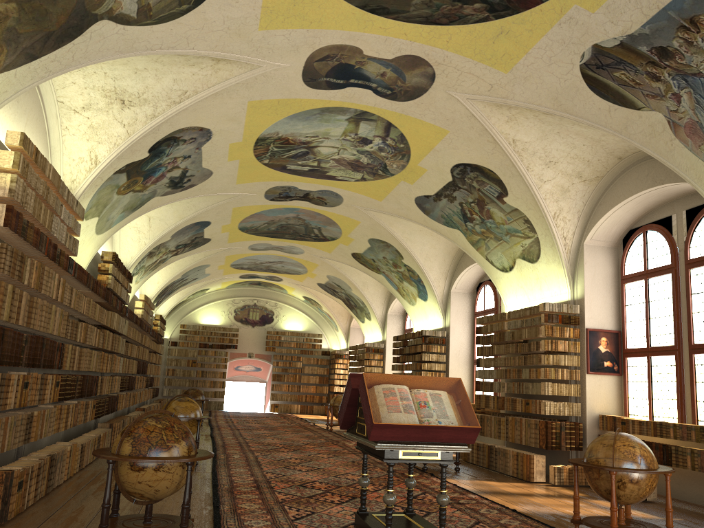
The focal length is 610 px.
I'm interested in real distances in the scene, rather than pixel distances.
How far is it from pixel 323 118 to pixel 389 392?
7.91 metres

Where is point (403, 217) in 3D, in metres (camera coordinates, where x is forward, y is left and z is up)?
(18.46, -1.55, 1.77)

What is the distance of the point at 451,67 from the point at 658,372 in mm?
7397

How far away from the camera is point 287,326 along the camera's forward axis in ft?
124

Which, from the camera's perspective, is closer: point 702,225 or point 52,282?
point 52,282

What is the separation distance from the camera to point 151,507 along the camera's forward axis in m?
6.60

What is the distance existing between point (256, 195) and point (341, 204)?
8.76ft

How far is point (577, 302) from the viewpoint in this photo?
13841 millimetres

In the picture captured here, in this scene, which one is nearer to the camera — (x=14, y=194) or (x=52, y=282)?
(x=14, y=194)

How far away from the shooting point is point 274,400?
3604 cm

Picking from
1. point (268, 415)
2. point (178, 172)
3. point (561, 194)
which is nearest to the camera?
point (561, 194)

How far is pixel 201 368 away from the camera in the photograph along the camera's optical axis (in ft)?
119

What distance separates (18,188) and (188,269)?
19380 millimetres

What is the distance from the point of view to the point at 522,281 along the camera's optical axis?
15.9 m

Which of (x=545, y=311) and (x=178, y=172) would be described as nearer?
(x=545, y=311)

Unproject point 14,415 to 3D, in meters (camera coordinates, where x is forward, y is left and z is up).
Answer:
(8.58, 4.75, -1.96)

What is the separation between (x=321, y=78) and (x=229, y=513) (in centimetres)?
770

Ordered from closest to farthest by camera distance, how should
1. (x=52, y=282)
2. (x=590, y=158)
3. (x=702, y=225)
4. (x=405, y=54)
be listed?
(x=52, y=282), (x=405, y=54), (x=702, y=225), (x=590, y=158)

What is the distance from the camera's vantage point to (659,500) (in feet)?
37.4

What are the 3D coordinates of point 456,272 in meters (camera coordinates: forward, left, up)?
(21.00, -3.61, 0.12)

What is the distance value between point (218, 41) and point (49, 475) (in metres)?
7.01

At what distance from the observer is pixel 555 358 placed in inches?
520

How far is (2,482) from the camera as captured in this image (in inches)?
280
